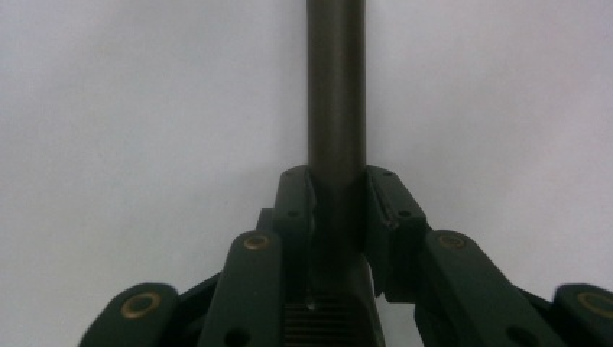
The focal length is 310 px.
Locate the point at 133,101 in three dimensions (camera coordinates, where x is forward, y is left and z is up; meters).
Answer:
(0.107, 0.059, 0.025)

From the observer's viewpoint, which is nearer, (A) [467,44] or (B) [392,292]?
(B) [392,292]

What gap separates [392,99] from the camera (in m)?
0.114

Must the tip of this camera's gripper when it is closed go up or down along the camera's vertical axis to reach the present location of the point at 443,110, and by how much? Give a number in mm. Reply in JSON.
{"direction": "up", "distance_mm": 31}

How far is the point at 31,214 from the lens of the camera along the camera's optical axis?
10.3 centimetres

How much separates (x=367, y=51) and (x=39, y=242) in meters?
0.130

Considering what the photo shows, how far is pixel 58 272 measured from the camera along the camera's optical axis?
0.340 ft

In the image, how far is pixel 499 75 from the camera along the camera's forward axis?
0.118 m

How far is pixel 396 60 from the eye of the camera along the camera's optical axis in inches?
4.51

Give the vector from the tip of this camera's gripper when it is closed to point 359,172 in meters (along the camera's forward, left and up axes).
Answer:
(-0.031, -0.004, 0.008)

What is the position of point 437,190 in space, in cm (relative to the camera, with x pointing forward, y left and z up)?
(11.5, -4.8, -0.6)

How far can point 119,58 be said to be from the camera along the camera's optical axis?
0.350 ft

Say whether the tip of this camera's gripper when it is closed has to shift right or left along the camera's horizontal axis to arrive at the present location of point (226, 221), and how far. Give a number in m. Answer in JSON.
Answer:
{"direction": "left", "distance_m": 0.037}

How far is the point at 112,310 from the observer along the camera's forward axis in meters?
0.054

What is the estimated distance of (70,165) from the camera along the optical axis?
10.5 cm

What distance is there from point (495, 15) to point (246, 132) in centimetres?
10.4

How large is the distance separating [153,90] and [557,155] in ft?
0.493

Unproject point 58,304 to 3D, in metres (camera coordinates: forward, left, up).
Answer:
(0.103, 0.083, -0.043)

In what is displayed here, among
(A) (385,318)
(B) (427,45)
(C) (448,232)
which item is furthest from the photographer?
(B) (427,45)

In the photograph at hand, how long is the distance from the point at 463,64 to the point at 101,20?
0.130 m

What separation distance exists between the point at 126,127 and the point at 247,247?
70mm

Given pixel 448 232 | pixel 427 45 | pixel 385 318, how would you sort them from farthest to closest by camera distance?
pixel 427 45 → pixel 385 318 → pixel 448 232

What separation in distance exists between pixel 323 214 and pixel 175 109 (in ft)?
0.212

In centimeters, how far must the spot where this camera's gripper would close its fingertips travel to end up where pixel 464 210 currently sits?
4.9

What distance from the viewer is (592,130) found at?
120 mm

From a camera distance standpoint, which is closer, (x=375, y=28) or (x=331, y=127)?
(x=331, y=127)

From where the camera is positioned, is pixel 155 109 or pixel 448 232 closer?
pixel 448 232
